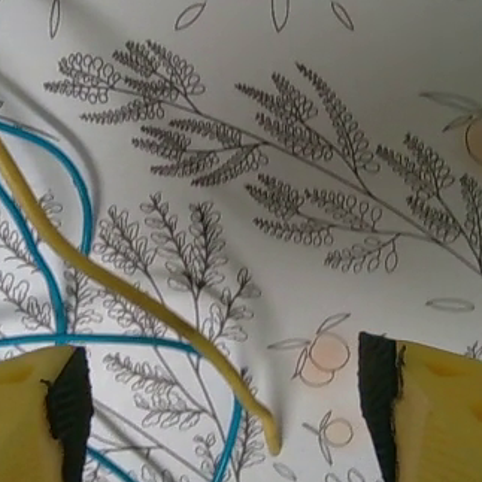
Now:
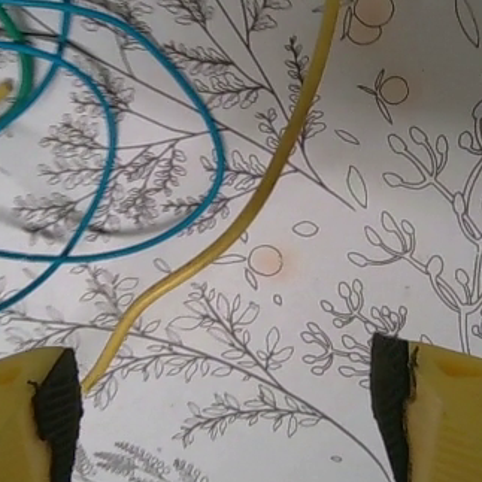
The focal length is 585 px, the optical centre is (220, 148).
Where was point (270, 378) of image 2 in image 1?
out of view
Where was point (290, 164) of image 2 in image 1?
out of view
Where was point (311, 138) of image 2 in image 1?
[248, 467]
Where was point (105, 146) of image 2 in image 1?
hidden
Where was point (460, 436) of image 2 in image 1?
on the gripper
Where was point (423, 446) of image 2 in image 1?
on the gripper
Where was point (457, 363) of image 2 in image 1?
on the gripper
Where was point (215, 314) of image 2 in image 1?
out of view
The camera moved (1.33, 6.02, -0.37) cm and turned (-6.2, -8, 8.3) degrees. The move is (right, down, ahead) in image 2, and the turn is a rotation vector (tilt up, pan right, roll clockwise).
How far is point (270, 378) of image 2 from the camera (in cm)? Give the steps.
In image 1: out of view, so can't triangulate
Depth by eye ≈ 16.3 cm
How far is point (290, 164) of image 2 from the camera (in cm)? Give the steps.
In image 1: out of view, so can't triangulate
Depth by eye ≈ 14.8 cm
